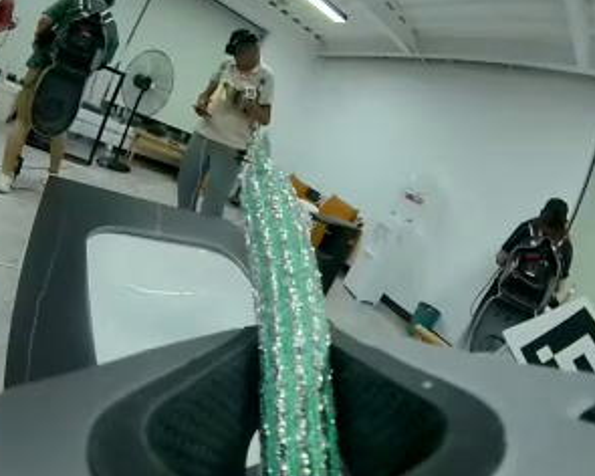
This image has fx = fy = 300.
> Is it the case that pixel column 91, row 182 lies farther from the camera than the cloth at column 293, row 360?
Yes
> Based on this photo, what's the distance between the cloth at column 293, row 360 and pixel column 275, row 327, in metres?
0.012 metres
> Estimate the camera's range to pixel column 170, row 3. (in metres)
3.066 metres
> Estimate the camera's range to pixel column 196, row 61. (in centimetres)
364.9 centimetres
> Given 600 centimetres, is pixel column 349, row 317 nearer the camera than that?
Yes
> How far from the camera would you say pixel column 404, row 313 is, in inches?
116.3 inches
